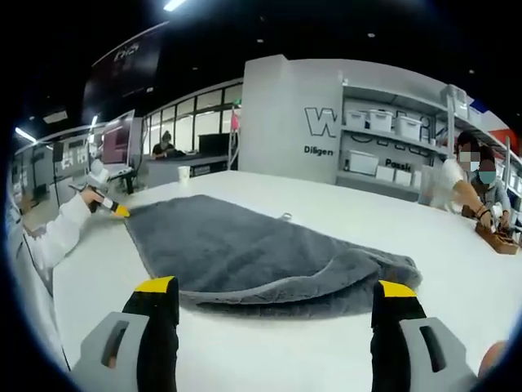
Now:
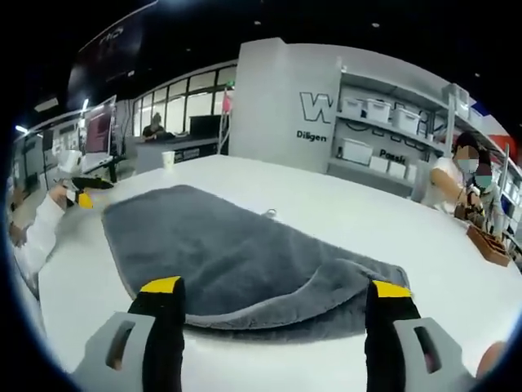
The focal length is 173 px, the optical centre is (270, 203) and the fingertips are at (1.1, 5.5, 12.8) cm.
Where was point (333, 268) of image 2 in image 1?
[346, 256]
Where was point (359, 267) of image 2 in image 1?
[369, 254]
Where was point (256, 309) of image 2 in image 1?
[282, 284]
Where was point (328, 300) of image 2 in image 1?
[344, 278]
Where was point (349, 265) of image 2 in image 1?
[360, 252]
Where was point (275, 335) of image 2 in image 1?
[299, 310]
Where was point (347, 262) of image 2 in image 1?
[359, 250]
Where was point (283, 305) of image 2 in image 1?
[305, 282]
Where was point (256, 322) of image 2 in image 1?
[284, 294]
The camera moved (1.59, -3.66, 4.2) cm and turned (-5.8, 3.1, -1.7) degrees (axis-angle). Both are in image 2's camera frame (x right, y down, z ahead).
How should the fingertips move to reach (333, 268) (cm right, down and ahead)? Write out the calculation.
Match in image 1: (346, 256)
Lens distortion: small
Corrected for the turn = (346, 256) rotated by (5.8, -3.1, 1.7) degrees = (332, 238)
Parallax in y = 238 - 268 = -30 px
Pixels from centre = 238 - 203 = 35 px
Depth = (focal length * move down - pixels from centre * move ahead) / parallax = (173 * (-3.66) - 35 * 4.2) / (-30) = (-633.18 - 147) / (-30) = -780.18 / (-30) = 26.0 cm
Right of the camera ~ 10.5 cm
Down from the camera ~ 10.8 cm
From the fingertips = (right, down, depth) - fingertips = (10.5, 10.8, 26.0) - (1.1, 5.5, 12.8) = (9.4, 5.3, 13.2) cm
Between the fingers? no
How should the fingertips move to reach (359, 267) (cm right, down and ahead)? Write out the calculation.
Match in image 1: (369, 254)
Lens distortion: large, but it mostly cancels out here
Corrected for the turn = (369, 254) rotated by (5.8, -3.1, 1.7) degrees = (354, 237)
Parallax in y = 237 - 267 = -30 px
Pixels from centre = 237 - 203 = 34 px
Depth = (focal length * move down - pixels from centre * move ahead) / parallax = (173 * (-3.66) - 34 * 4.2) / (-30) = (-633.18 - 142.8) / (-30) = -775.98 / (-30) = 25.9 cm
Right of the camera ~ 15.5 cm
Down from the camera ~ 11.1 cm
From the fingertips = (right, down, depth) - fingertips = (15.5, 11.1, 25.9) - (1.1, 5.5, 12.8) = (14.4, 5.6, 13.1) cm
Between the fingers? no
